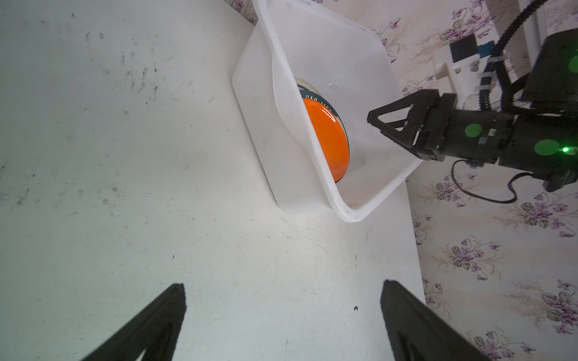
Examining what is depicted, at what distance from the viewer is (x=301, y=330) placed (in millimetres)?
332

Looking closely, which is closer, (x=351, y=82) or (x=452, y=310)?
(x=351, y=82)

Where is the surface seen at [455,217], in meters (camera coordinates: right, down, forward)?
(0.583, 0.125, 0.692)

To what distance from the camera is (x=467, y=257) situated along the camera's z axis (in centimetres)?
64.5

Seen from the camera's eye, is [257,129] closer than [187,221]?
No

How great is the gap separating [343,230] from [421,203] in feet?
1.665

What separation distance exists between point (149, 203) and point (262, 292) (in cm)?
19.5

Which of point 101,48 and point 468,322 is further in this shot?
point 468,322

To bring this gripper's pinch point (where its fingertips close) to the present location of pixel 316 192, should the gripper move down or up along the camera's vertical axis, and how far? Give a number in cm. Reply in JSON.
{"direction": "up", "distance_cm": 3.4}

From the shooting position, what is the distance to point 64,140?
21.4 centimetres

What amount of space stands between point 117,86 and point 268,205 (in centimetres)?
25.7

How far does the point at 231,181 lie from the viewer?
32.1 cm

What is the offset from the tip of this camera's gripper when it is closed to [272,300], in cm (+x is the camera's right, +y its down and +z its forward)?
(-1.9, 12.5, 21.9)

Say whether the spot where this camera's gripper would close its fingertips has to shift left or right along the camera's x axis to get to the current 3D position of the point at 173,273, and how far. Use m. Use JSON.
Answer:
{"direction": "left", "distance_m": 0.134}

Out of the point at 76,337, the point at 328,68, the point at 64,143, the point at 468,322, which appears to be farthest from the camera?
the point at 468,322

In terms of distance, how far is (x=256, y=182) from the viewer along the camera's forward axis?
349 millimetres

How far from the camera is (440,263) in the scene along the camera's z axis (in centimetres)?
69.3

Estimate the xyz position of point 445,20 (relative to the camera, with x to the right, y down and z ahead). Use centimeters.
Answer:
(38.3, -35.1, 48.2)

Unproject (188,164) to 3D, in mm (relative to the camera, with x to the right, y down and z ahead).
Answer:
(-136, -18, 286)

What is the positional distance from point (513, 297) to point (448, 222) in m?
0.227

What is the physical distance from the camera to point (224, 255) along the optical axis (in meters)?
0.285

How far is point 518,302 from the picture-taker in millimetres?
549

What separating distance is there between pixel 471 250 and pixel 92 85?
96.7 cm

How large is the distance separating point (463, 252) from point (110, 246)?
89.5 centimetres

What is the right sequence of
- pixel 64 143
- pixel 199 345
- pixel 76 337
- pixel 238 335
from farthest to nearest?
pixel 238 335, pixel 199 345, pixel 64 143, pixel 76 337

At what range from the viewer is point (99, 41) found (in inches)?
10.14

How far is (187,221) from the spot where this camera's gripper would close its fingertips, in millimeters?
215
